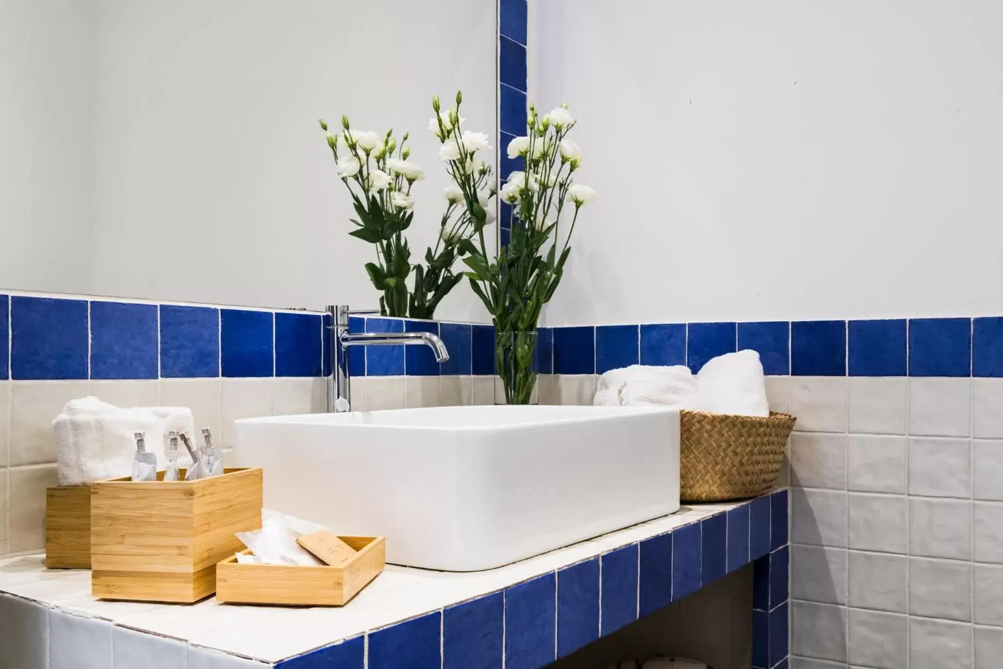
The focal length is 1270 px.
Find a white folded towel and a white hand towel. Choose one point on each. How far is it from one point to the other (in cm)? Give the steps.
White folded towel: at (111, 438), depth ≈ 139.7 cm
White hand towel: at (733, 385), depth ≈ 195.3 cm
Offset in the image plane ≈ 78.9 cm
Depth offset = 195.3 - 139.7 = 55.6 cm
Distance = √(offset in the image plane² + depth offset²) = √(78.9² + 55.6²) = 96.5 cm
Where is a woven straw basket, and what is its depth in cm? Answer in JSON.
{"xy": [729, 455], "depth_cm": 184.1}
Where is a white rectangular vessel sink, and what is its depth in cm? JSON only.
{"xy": [468, 476], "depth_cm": 137.5}
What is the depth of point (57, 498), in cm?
137.5
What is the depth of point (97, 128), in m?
1.540
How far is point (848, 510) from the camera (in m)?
2.006
